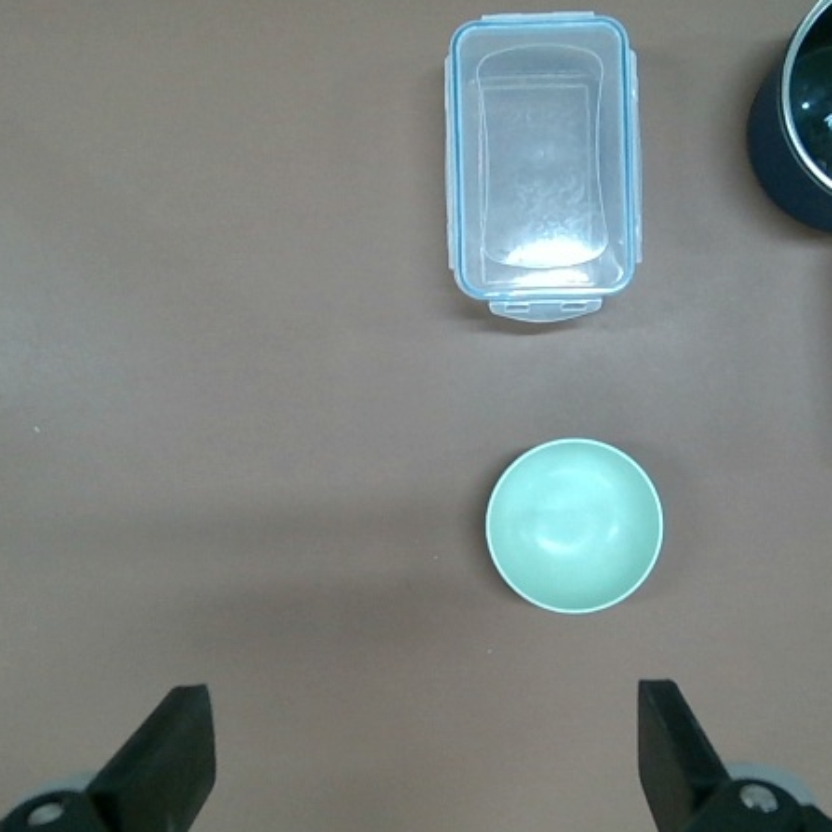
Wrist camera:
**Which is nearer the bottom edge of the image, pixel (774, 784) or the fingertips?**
Pixel (774, 784) is nearer the bottom of the image than the fingertips.

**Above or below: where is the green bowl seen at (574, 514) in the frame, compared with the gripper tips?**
In the frame, the green bowl seen at (574, 514) is above the gripper tips.

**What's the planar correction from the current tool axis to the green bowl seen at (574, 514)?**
Move the gripper 3.8in to the right and 2.2in down.

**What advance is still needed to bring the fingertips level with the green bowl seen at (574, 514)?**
Approximately 16.4in.

